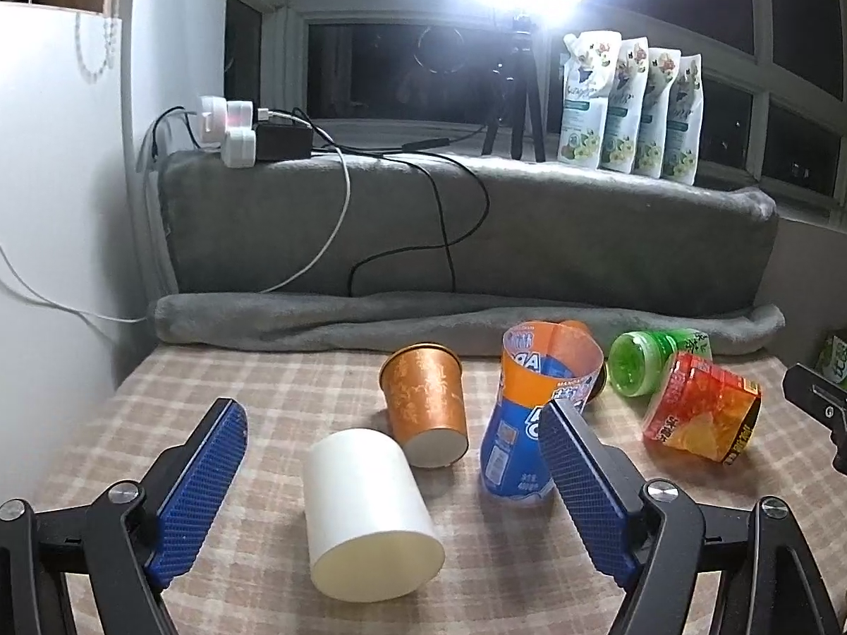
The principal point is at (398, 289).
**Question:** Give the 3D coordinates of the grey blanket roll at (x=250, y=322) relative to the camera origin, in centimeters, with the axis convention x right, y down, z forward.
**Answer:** (-15.7, 3.7, 45.9)

